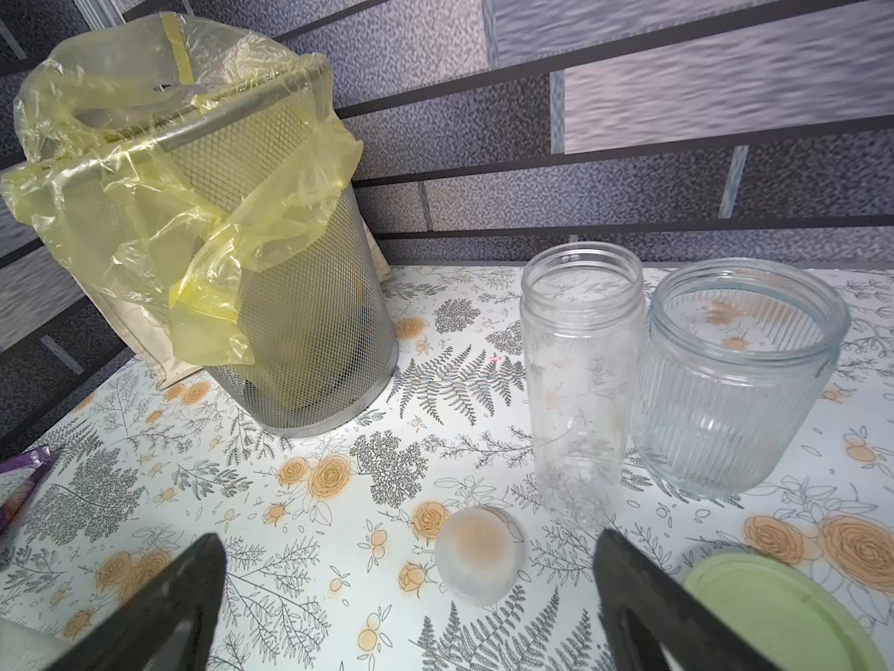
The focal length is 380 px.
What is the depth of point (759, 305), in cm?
20.5
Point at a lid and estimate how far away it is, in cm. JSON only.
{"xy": [776, 609], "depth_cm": 20.2}
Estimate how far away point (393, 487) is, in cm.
32.6
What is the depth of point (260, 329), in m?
0.278
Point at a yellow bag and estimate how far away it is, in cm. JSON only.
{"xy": [139, 82], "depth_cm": 33.8}
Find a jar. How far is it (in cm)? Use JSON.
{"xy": [747, 320], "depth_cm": 20.1}
